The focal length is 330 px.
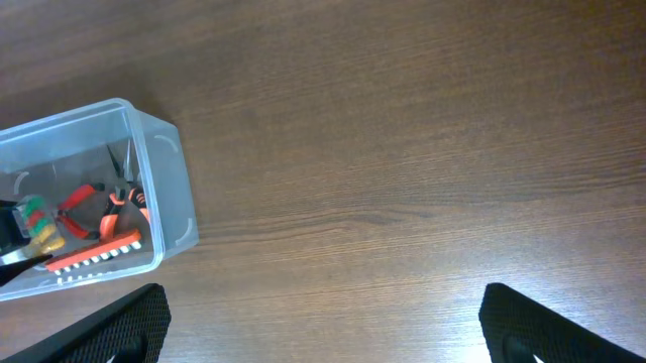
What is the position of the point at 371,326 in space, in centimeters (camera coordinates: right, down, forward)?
(6.2, 17.5, 39.1)

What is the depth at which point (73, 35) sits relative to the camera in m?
0.471

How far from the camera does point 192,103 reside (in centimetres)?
43.6

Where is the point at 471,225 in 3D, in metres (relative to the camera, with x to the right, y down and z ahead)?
(0.174, 0.051, 0.373)

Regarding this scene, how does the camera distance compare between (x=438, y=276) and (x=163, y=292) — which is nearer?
(x=163, y=292)

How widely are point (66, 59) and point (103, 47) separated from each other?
0.209ft

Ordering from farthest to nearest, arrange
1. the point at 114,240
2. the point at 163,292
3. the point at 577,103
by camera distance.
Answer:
the point at 114,240 > the point at 577,103 > the point at 163,292

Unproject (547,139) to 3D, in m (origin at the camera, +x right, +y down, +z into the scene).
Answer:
(0.253, -0.045, 0.361)

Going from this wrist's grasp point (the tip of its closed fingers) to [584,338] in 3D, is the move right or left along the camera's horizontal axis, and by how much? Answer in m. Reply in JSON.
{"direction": "right", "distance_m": 0.051}

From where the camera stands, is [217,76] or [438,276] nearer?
[438,276]

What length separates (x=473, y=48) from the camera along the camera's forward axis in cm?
37.6

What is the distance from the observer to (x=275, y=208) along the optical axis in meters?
0.413

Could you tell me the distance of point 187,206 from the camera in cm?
41.2

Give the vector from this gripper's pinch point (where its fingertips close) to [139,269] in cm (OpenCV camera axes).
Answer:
(-18.6, 5.7, 24.1)

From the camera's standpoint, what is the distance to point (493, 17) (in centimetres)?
37.3

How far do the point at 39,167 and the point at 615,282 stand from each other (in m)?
0.750

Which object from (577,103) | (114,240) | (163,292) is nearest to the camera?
(163,292)

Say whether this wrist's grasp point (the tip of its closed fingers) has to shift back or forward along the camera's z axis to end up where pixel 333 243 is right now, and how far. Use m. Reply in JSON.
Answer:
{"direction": "forward", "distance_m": 0.305}

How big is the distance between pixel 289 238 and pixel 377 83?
8.60 inches

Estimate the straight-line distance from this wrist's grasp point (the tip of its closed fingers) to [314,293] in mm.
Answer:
326

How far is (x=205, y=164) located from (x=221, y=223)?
0.080 metres

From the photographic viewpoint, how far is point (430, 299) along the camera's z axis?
38.0 centimetres

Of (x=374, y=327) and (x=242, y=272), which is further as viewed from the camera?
(x=242, y=272)

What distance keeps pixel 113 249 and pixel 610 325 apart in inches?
23.07

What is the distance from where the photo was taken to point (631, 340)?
34.4 cm

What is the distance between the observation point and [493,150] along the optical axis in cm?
37.0

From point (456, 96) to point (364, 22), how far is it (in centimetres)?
14.2
